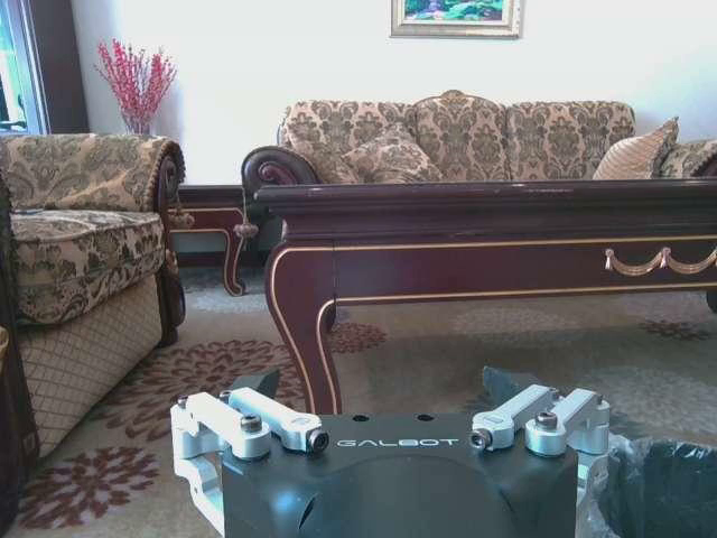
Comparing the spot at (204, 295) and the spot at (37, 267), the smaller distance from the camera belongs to the spot at (37, 267).
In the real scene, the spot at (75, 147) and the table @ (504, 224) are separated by 4.0 feet, point to point.
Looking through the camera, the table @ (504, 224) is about 2.5 feet away.
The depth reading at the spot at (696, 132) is 9.4 feet.
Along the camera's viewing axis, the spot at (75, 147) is 4.2 feet out.
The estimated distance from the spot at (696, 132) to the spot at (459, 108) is 5.5 feet.
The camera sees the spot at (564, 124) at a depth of 8.2 feet.
